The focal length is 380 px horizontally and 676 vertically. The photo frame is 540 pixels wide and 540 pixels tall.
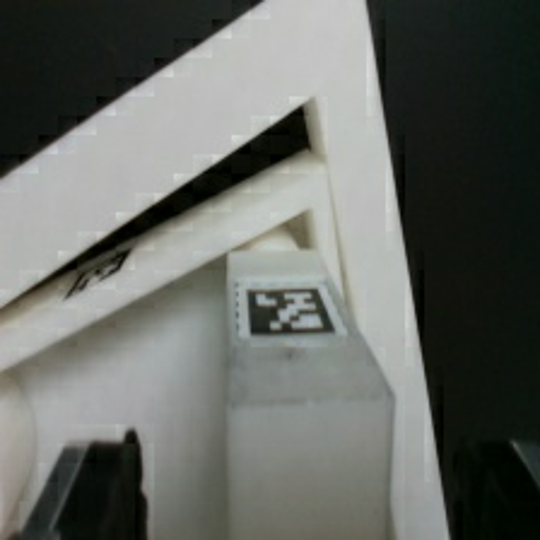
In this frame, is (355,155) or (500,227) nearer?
(355,155)

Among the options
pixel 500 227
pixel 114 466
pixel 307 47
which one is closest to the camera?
pixel 114 466

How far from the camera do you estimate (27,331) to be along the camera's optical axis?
120 millimetres

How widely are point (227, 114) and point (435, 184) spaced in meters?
0.090

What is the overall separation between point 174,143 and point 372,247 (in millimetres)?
66

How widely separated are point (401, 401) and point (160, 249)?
8.9 cm

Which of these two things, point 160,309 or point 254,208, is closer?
point 254,208

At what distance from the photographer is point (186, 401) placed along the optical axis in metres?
0.156

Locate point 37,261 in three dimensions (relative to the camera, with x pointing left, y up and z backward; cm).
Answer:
(7.3, 0.1, -11.7)

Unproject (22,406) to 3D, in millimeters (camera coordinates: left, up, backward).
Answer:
(97, -31, -147)

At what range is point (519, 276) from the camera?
166 mm

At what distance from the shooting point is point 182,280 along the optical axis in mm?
149

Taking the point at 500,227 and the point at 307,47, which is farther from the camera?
the point at 500,227

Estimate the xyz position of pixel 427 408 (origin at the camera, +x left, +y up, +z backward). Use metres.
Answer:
(-0.056, -0.029, -0.139)

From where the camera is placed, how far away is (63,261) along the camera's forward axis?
119mm

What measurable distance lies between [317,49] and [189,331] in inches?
3.11

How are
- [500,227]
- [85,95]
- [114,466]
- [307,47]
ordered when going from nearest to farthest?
1. [114,466]
2. [307,47]
3. [85,95]
4. [500,227]

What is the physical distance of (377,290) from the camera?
129mm

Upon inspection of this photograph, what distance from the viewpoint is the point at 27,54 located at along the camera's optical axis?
5.24 inches

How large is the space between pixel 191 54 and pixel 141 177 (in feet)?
0.085

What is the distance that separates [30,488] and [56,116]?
8.5 cm

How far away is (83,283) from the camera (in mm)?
126

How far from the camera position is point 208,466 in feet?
0.529
